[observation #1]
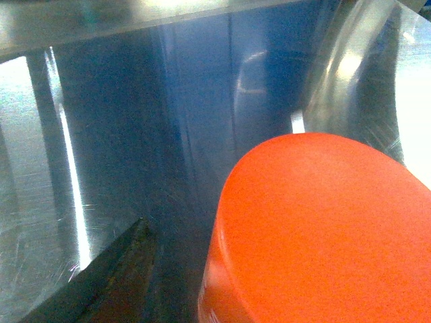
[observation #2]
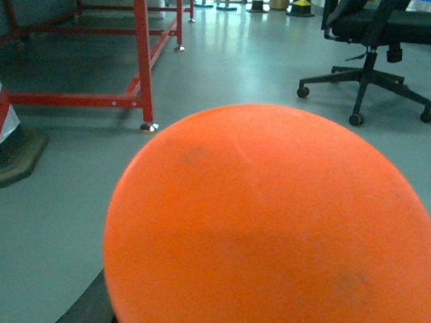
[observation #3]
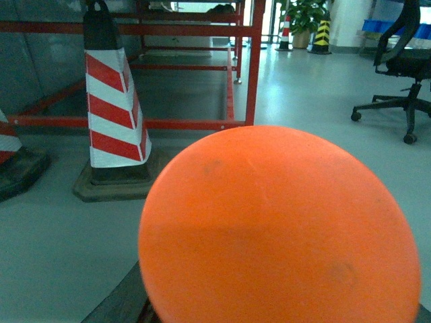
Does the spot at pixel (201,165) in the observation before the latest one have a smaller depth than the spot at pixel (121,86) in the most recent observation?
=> yep
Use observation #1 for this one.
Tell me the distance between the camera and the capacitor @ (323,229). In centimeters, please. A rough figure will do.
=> 6 centimeters
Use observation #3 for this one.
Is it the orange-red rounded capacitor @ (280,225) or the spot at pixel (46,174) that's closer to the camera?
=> the orange-red rounded capacitor @ (280,225)
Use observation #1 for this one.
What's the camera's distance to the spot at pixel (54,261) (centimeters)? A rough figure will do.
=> 12 centimeters
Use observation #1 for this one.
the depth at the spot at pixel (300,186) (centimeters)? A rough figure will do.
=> 6 centimeters
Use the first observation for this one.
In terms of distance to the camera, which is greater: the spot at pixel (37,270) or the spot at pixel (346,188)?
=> the spot at pixel (37,270)
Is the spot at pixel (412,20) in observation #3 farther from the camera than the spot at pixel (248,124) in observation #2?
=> yep
